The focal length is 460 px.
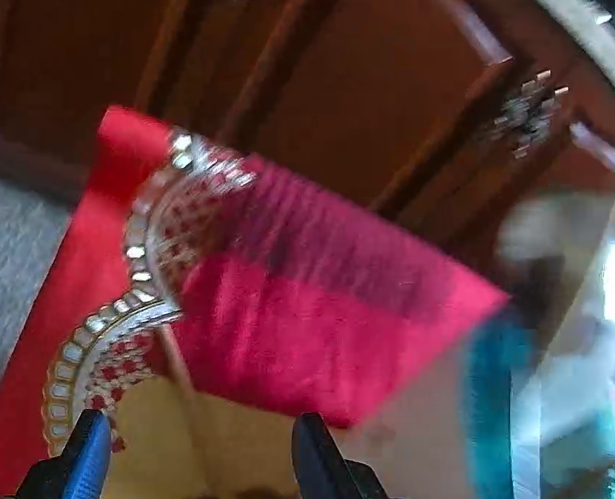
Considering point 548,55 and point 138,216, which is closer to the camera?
point 138,216

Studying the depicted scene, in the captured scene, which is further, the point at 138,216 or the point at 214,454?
the point at 138,216

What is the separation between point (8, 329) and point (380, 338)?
656 millimetres

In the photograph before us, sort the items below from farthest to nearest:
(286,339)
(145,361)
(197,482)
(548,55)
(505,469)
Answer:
(548,55) > (286,339) > (145,361) > (197,482) > (505,469)

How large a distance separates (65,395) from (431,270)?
0.679ft

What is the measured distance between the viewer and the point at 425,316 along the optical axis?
25.8 cm

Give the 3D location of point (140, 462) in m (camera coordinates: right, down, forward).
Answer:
(-0.067, 0.088, 0.165)

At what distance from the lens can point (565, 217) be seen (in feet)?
0.326

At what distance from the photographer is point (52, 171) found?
0.734 meters

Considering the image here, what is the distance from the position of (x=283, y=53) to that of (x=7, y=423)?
55.7cm

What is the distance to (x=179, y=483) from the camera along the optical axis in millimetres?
167

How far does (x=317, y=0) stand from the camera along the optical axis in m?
0.524

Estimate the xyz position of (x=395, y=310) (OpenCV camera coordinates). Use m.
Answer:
(0.050, 0.032, 0.252)

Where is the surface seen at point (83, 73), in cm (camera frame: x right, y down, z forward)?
(-32.0, -28.1, 59.7)

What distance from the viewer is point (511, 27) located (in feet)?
1.691

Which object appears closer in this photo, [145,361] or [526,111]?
[145,361]

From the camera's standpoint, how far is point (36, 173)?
73.5cm

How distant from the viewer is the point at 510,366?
117mm

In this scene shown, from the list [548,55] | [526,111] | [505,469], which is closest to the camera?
[505,469]

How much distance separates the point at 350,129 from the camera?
0.658m

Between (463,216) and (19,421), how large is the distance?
2.365 ft

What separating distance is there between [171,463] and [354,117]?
1.847 ft

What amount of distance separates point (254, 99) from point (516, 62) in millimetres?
380
